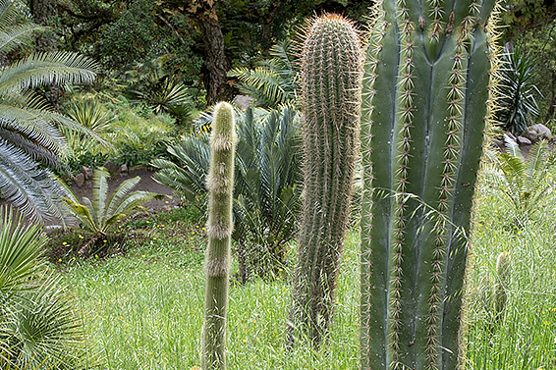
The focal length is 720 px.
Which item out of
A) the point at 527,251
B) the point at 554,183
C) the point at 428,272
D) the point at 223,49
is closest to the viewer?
the point at 428,272

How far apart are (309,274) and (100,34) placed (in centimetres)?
1435

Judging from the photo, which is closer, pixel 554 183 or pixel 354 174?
pixel 354 174

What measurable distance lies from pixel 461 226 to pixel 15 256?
3.23 metres

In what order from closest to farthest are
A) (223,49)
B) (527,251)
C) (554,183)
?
(527,251), (554,183), (223,49)

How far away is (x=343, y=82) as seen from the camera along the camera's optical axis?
4.45 m

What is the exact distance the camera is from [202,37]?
17.4 m

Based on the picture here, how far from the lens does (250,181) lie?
8202 millimetres

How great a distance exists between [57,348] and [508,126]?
51.4ft

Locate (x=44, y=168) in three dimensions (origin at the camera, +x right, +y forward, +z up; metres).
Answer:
(-3.72, 11.64, 0.25)

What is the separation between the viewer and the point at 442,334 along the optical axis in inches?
82.5

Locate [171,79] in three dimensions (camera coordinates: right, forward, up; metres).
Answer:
(-2.54, 17.49, 2.50)

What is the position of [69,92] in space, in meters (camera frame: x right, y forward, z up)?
(-4.22, 14.79, 1.85)

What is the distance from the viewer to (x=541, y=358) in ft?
9.29

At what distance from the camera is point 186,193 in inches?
413

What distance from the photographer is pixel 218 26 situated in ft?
55.3

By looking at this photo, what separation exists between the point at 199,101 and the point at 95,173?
12.6 ft

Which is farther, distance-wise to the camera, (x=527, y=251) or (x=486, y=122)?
(x=527, y=251)

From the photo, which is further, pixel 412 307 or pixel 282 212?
pixel 282 212

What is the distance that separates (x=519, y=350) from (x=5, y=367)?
2.80 m

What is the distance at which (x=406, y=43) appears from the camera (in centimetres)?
205

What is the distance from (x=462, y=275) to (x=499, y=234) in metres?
4.06

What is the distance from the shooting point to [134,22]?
55.2 feet
